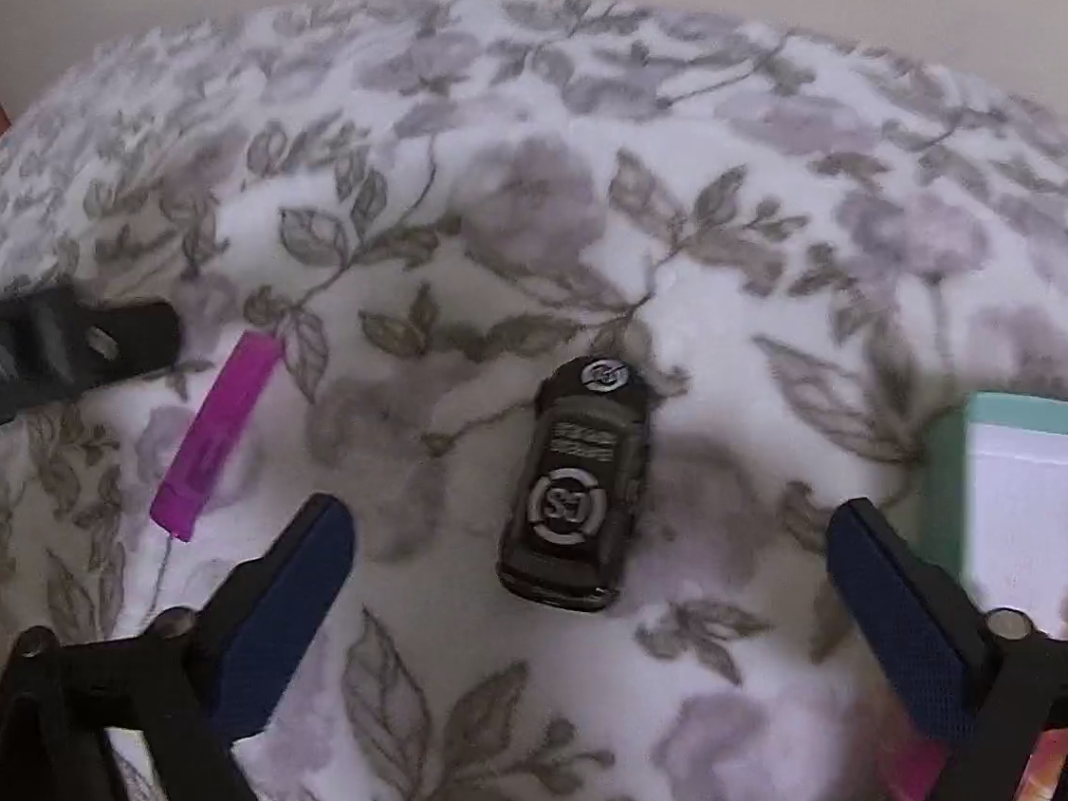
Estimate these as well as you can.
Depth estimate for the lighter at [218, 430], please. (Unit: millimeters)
About 169 millimeters
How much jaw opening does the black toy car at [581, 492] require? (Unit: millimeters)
About 31 millimeters
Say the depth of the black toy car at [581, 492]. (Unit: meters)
About 0.136 meters
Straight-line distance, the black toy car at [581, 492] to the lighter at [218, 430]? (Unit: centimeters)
About 12.9 centimeters
